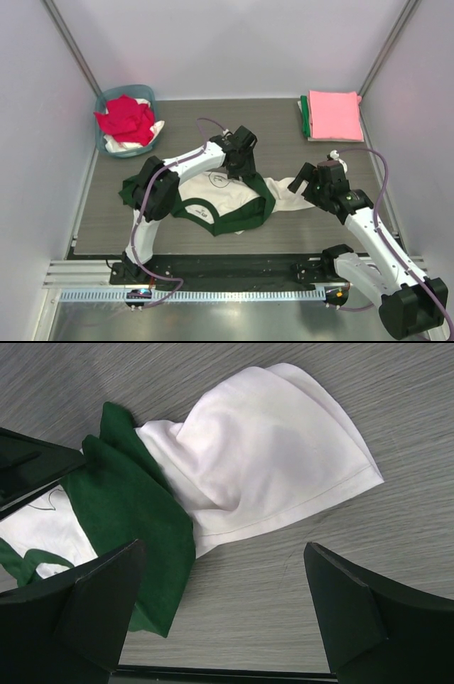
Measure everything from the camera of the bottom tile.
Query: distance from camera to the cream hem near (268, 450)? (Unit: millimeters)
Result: 223 millimeters or so.
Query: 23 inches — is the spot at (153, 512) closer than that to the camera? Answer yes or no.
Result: Yes.
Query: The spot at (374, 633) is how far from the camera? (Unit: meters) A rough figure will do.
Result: Estimated at 0.08 meters.
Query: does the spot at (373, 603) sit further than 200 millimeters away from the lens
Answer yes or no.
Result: No.
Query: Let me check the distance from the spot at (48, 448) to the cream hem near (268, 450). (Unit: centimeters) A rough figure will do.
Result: roughly 18 centimeters
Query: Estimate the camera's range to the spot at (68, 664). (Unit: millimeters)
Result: Its depth is about 80 millimeters.
